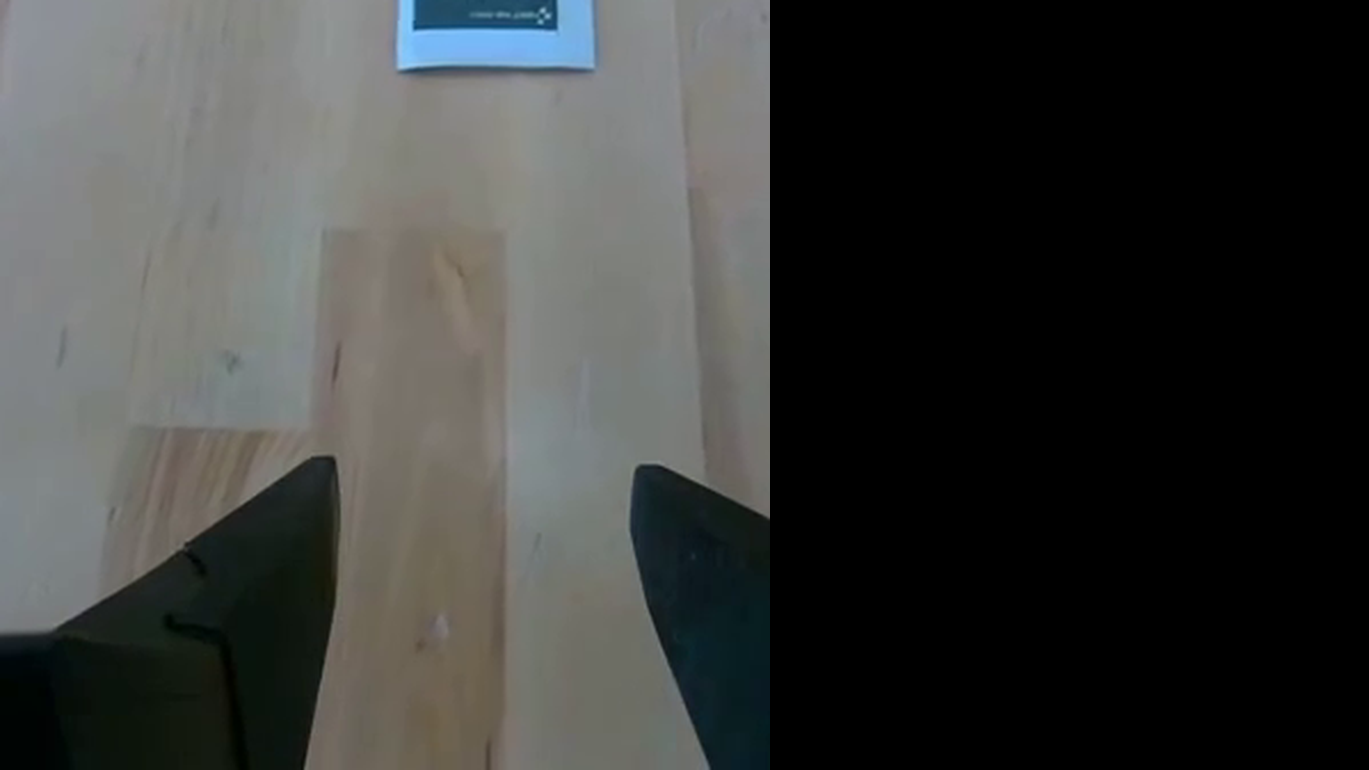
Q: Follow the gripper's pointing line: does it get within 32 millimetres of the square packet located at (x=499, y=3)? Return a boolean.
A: false
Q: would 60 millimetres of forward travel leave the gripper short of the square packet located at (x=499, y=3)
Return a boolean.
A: true
